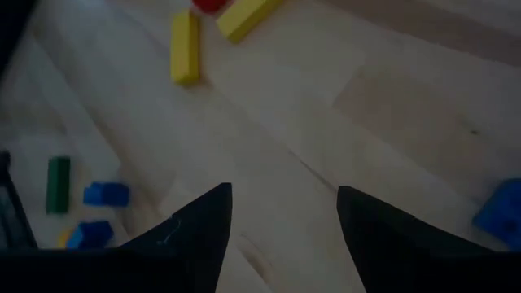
### Viewed upside down, would the green bar look higher in the photo than the small blue block at pixel (91,236)?
no

### Pushing the small blue block at pixel (91,236) from its right side in the image, would it travel toward the edge or the middle of the photo?
the edge

